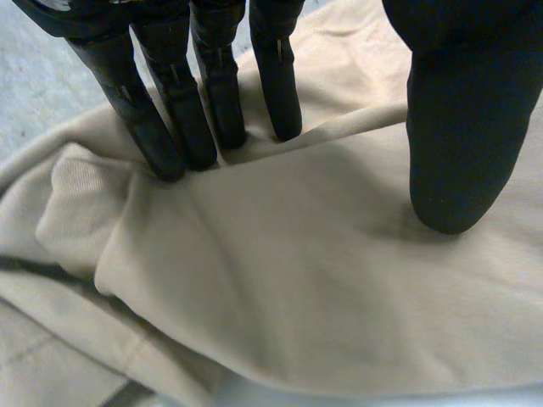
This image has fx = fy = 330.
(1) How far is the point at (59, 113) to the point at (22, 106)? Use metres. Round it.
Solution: 0.05 m or so.
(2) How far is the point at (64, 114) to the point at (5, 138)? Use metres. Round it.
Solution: 0.09 m or so.
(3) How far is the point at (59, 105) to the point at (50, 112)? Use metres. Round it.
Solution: 0.02 m or so.
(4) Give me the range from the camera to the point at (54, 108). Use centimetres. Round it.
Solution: Looks like 53 cm.
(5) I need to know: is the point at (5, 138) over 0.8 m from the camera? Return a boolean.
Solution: false
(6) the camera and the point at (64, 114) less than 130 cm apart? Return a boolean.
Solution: true
